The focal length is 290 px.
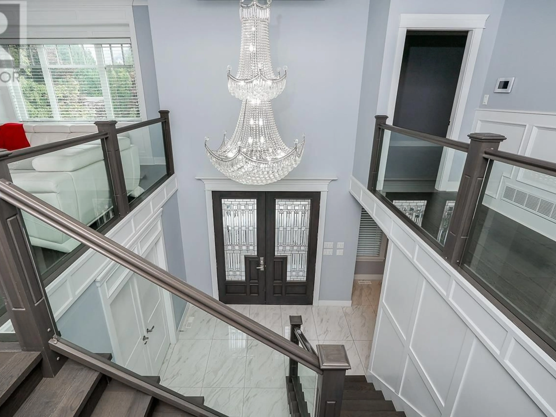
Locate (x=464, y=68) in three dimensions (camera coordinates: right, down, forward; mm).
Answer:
(2283, -1717, 3615)

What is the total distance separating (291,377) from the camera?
3.48 metres

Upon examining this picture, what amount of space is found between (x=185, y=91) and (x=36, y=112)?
2758mm

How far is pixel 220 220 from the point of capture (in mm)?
4767

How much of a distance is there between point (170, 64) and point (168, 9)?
64 centimetres

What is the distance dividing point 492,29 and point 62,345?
4951 mm

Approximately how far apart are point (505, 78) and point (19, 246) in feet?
15.3

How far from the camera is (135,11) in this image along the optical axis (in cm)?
405

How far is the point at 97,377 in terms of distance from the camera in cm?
132

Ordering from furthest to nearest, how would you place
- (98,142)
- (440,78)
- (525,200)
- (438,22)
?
(440,78)
(438,22)
(98,142)
(525,200)

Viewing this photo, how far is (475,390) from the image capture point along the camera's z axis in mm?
2021

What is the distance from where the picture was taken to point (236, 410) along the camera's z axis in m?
3.47

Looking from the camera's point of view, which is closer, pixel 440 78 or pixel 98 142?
pixel 98 142

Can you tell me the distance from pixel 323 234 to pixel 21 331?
4.14 m

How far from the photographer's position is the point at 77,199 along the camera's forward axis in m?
2.10

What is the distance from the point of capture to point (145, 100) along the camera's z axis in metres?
4.48

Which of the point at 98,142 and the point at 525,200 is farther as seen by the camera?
the point at 98,142

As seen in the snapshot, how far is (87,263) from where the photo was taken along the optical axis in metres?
2.15

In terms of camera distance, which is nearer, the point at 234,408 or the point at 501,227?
the point at 501,227

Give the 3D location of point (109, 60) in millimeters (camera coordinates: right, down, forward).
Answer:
(-2650, -2316, 4374)

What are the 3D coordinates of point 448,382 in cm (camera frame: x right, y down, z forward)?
(133, 137, 230)

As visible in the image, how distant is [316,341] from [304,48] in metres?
4.33

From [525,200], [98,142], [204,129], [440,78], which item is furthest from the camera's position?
[440,78]
